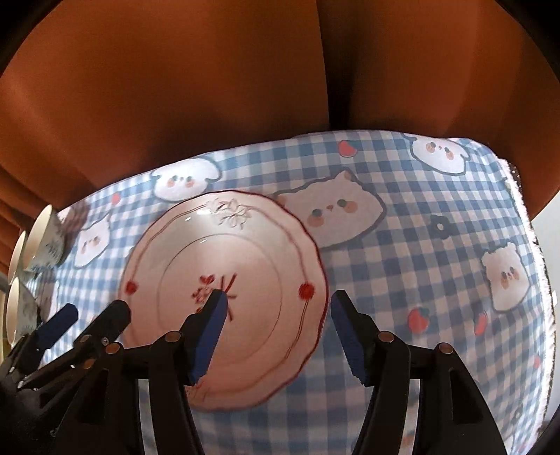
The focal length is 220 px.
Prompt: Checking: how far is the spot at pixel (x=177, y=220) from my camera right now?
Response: Looks like 7.2in.

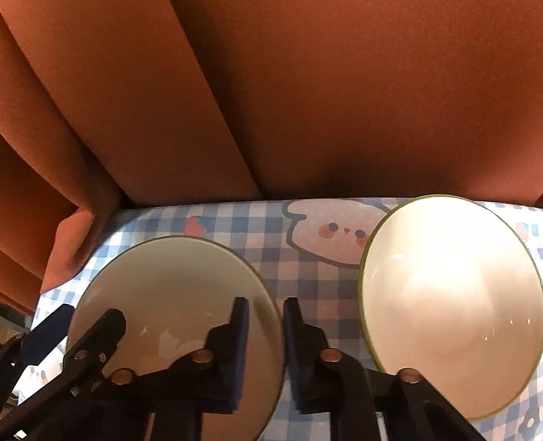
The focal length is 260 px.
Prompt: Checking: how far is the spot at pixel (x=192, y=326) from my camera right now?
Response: Looks like 5.3in.

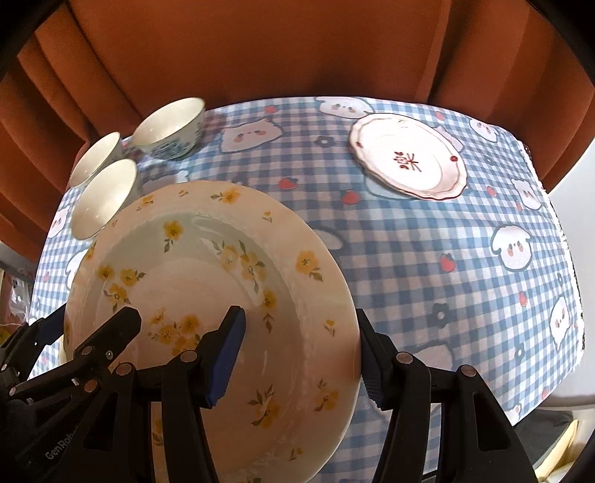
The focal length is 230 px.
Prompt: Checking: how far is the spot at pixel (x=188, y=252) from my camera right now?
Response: Looks like 5.3in.

